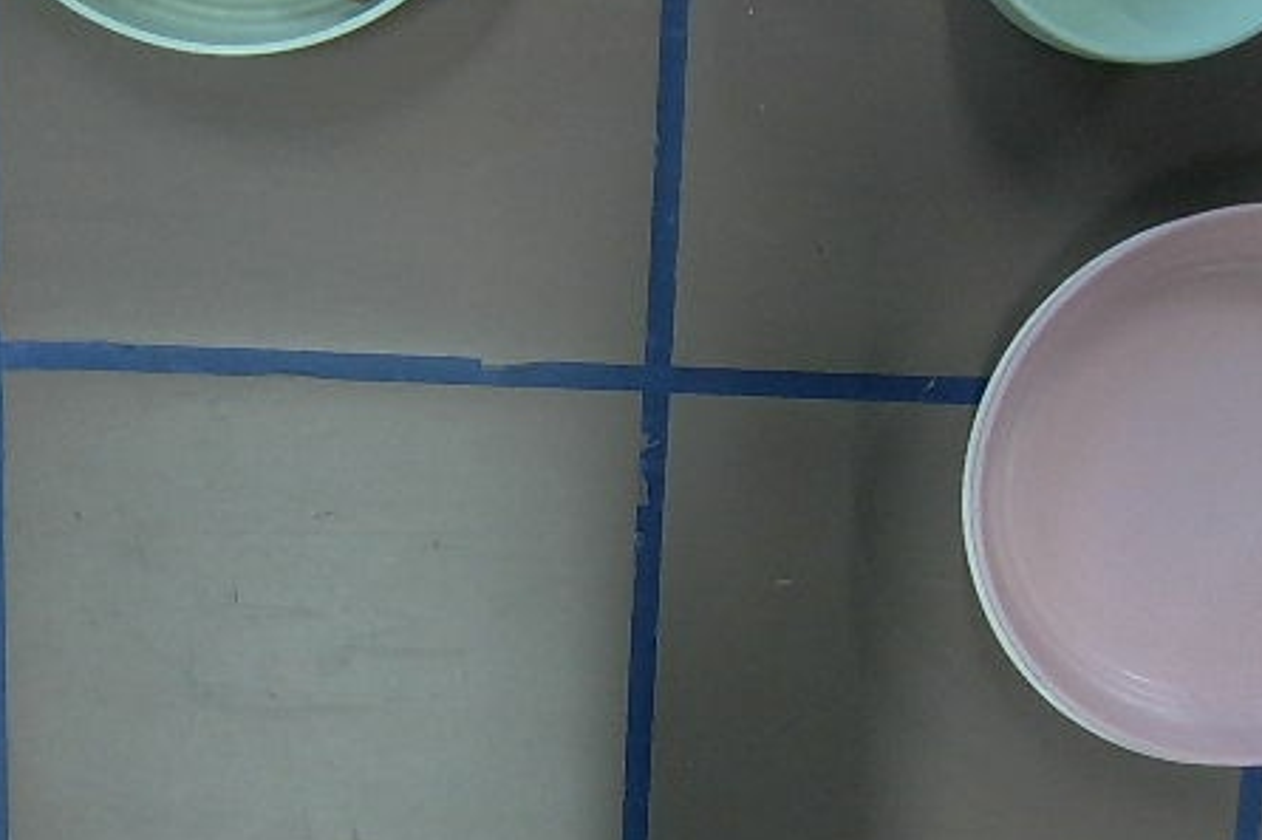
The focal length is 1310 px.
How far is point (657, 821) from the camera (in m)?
0.51
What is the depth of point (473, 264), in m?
0.48
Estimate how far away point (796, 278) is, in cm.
48.0
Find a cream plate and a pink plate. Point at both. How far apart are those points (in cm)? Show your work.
Cream plate: pixel (199, 4), depth ~ 45.2 cm
Pink plate: pixel (1237, 470), depth ~ 49.0 cm
Gap in the image plane ~ 40.8 cm
Depth gap = 49.0 - 45.2 = 3.8 cm
Distance = sqrt(gap in the image plane**2 + depth gap**2) = sqrt(40.8**2 + 3.8**2) = 41.0 cm
